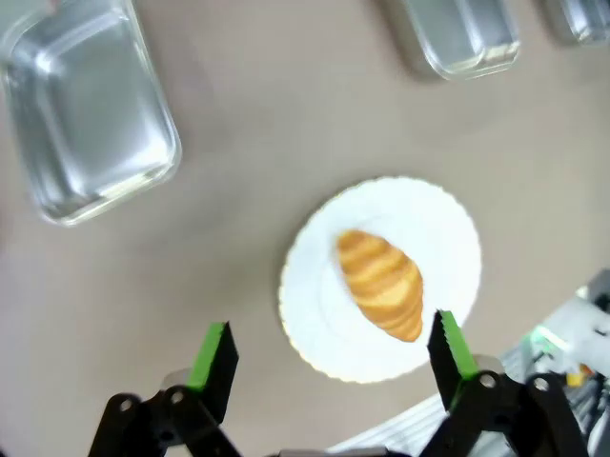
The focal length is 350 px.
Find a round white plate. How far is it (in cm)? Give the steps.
Position in the image: (315, 314)
Opposite edges: (302, 358), (455, 198)
Size in pixels = sqrt((455 - 302)^2 + (358 - 198)^2) = 221 px
Physical size: about 22.3 cm
Distance from the camera = focal length * physical size / size in pixels = 350 * 22.3 / 221 = 35.3 cm
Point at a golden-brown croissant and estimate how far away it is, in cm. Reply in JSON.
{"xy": [381, 283], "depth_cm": 29.9}
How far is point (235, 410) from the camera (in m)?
0.345
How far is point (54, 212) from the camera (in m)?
0.221
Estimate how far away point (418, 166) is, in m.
0.330
